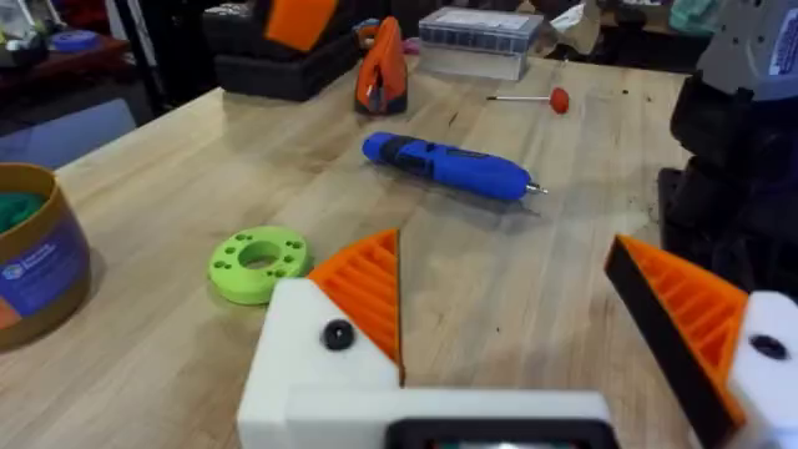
Along its longest axis, the blue screwdriver measures 22.3 cm.
For the blue screwdriver, the width is 4.2 cm.
Along the camera's viewing axis, the blue screwdriver is 48.5 cm out.
